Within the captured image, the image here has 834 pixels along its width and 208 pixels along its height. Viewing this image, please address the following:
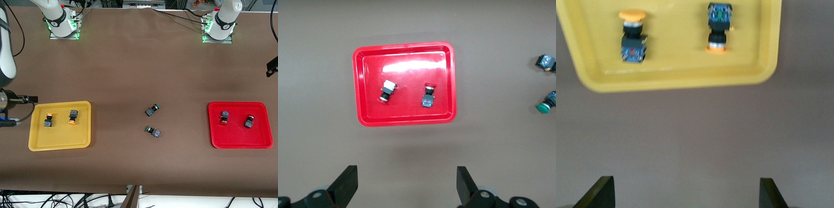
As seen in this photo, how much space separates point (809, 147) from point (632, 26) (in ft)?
1.397

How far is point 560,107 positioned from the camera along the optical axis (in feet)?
1.605

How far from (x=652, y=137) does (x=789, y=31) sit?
33.2 centimetres

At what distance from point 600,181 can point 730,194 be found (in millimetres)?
508

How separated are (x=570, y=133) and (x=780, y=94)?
42.8cm

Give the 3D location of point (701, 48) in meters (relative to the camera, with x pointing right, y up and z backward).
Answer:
(0.011, 0.096, -0.418)

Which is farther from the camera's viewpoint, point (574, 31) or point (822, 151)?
point (822, 151)

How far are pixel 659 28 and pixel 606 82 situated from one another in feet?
0.436

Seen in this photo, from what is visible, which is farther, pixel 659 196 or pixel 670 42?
pixel 659 196

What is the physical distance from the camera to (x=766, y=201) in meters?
0.132

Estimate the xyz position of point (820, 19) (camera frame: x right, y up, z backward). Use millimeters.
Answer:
(205, 138, -385)

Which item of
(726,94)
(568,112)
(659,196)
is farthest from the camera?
(659,196)

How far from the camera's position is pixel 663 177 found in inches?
22.70

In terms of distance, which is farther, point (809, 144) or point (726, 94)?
point (809, 144)

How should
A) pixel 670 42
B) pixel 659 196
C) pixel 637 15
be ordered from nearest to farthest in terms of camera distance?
pixel 637 15, pixel 670 42, pixel 659 196

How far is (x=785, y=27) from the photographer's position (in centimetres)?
39.4

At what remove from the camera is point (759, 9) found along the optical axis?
1.252 feet

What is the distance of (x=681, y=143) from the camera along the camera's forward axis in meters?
0.524

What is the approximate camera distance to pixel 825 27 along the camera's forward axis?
39.1 centimetres

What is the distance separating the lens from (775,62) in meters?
0.402

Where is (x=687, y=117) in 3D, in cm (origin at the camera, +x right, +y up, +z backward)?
(-1.4, -2.7, -49.1)

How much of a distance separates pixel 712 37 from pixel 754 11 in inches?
3.15

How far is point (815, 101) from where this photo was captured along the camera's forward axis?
46.2 centimetres
